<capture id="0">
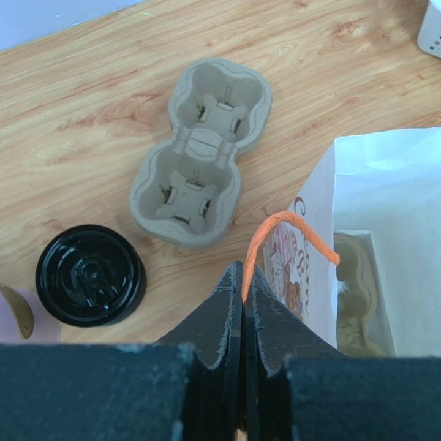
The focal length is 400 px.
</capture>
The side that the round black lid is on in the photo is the left.
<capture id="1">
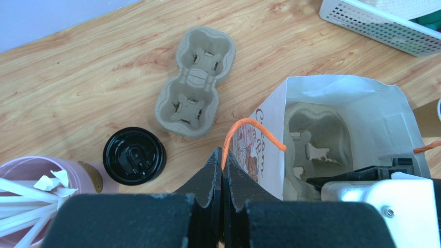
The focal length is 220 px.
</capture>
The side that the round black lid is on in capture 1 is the left.
